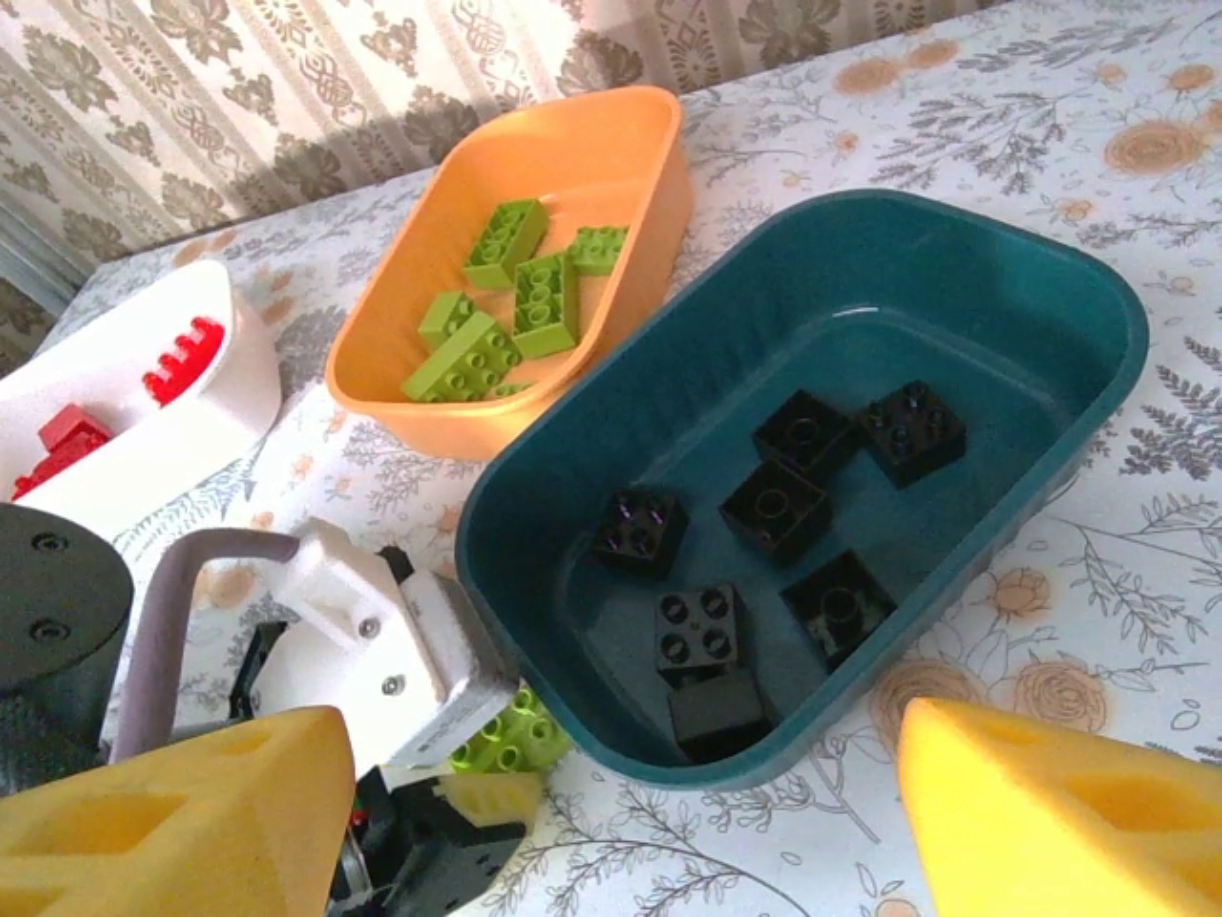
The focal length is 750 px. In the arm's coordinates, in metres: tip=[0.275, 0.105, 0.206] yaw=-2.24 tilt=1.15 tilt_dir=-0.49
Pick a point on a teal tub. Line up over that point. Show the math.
Teal tub: pixel (1127, 344)
Where the gripper would land: below the image
Gap right in the image ≈ 0.130 m
Gap up in the image ≈ 0.150 m
Image right, in the arm's axes = (cos(yaw), sin(yaw)) = (cos(-2.24), sin(-2.24)) = (-0.620, -0.784)
Image up, in the arm's axes = (-sin(yaw), cos(yaw)) = (0.784, -0.620)
Move = gap right * image right + gap up * image up = 0.130 * (-0.620, -0.784) + 0.150 * (0.784, -0.620) = (0.037, -0.195) m
Goal = tip + move = (0.275, 0.105) + (0.037, -0.195) = (0.312, -0.090) m
Length of the move = sqrt(0.037^2 + (-0.195)^2) = 0.198 m
Lined up before moving (within 0.02 m)? 0.198 >= 0.02, so no
